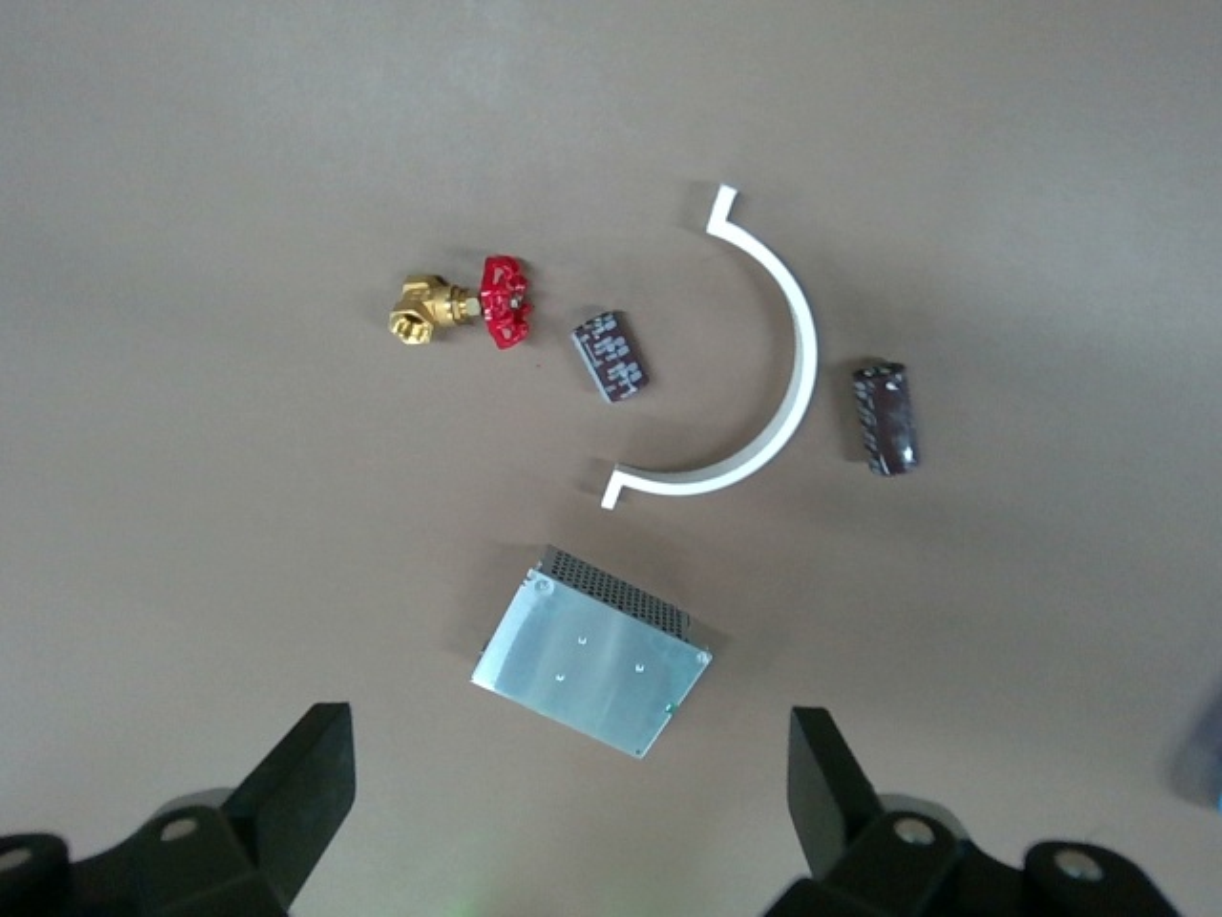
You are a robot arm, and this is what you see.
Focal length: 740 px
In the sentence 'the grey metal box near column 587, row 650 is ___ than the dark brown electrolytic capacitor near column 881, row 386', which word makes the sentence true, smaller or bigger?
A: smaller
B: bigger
B: bigger
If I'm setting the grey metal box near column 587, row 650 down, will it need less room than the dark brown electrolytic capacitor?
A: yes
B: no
B: no
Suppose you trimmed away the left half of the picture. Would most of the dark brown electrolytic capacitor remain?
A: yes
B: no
A: yes
